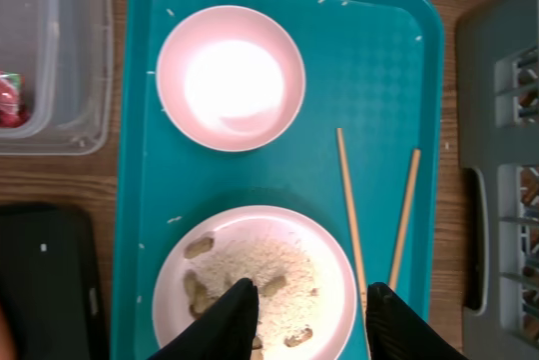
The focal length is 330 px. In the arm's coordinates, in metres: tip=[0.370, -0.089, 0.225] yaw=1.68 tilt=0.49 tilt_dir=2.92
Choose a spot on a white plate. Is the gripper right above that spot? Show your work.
White plate: at (258, 221)
Where the gripper would land: (272, 216)
Error right in the image ≈ -0.014 m
Error up in the image ≈ -0.006 m
Image right, in the arm's axes = (cos(yaw), sin(yaw)) = (cos(1.68), sin(1.68)) = (-0.109, 0.994)
Image up, in the arm's axes = (-sin(yaw), cos(yaw)) = (-0.994, -0.109)
Move = error right × image right + error up × image up = -0.014 × (-0.109, 0.994) + (-0.006) × (-0.994, -0.109) = (0.007, -0.013) m
Goal = tip + move = (0.370, -0.089) + (0.007, -0.013) = (0.377, -0.102) m
Length of the move = √(0.007² + (-0.013)²) = 0.015 m
Lined up (within 0.02 m)? 0.015 < 0.02, so yes
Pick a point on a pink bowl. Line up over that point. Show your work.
Pink bowl: at (231, 73)
Where the gripper would land: (272, 216)
Error right in the image ≈ -0.041 m
Error up in the image ≈ 0.133 m
Image right, in the arm's axes = (cos(yaw), sin(yaw)) = (cos(1.68), sin(1.68)) = (-0.109, 0.994)
Image up, in the arm's axes = (-sin(yaw), cos(yaw)) = (-0.994, -0.109)
Move = error right × image right + error up × image up = -0.041 × (-0.109, 0.994) + 0.133 × (-0.994, -0.109) = (-0.128, -0.055) m
Goal = tip + move = (0.370, -0.089) + (-0.128, -0.055) = (0.242, -0.144) m
Length of the move = √((-0.128)² + (-0.055)²) = 0.139 m
Already lined up (within 0.02 m)? 0.139 ≥ 0.02, so no
